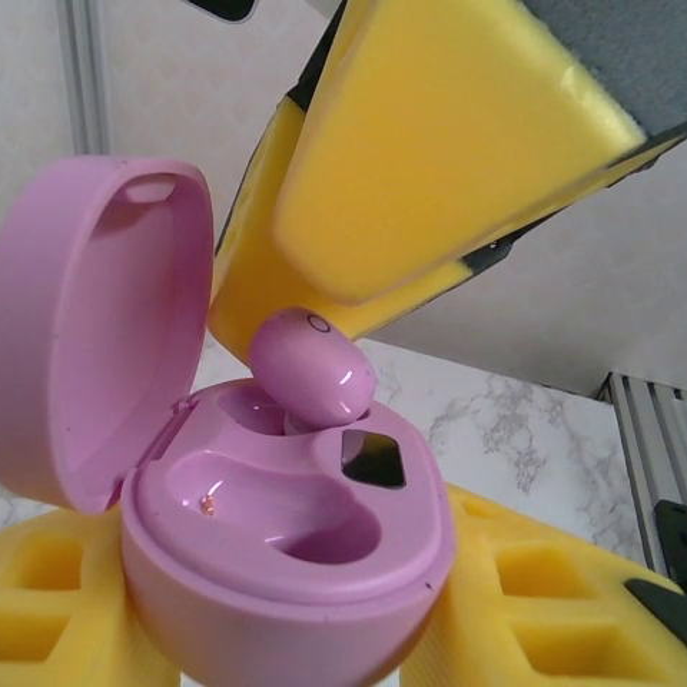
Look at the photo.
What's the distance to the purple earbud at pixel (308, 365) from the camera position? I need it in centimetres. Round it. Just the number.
8
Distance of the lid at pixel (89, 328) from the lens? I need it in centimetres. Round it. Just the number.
7
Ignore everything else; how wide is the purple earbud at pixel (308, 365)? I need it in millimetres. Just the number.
15
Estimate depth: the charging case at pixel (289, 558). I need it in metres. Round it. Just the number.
0.05
